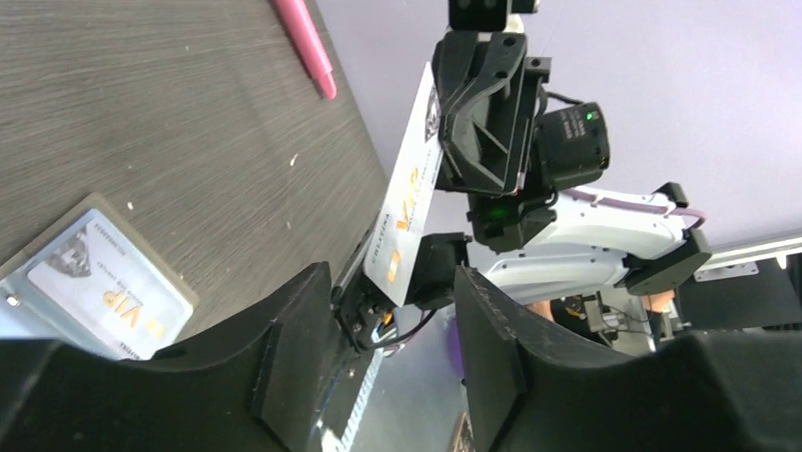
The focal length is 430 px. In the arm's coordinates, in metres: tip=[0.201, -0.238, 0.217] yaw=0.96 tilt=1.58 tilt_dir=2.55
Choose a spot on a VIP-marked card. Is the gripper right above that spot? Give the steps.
VIP-marked card: at (105, 299)
Where the gripper would land: (26, 374)
Gap right in the picture: about 0.013 m
Gap up in the picture: about 0.047 m
Picture right, in the arm's axes = (cos(yaw), sin(yaw)) = (cos(0.96), sin(0.96)) = (0.574, 0.819)
Picture up, in the arm's axes = (-sin(yaw), cos(yaw)) = (-0.819, 0.574)
Move = gap right * picture right + gap up * picture up = 0.013 * (0.574, 0.819) + 0.047 * (-0.819, 0.574) = (-0.031, 0.038) m
New position = tip + move = (0.201, -0.238) + (-0.031, 0.038) = (0.170, -0.200) m
Distance to move = sqrt((-0.031)^2 + 0.038^2) = 0.049 m
Lined up (within 0.02 m)? 0.049 >= 0.02, so no
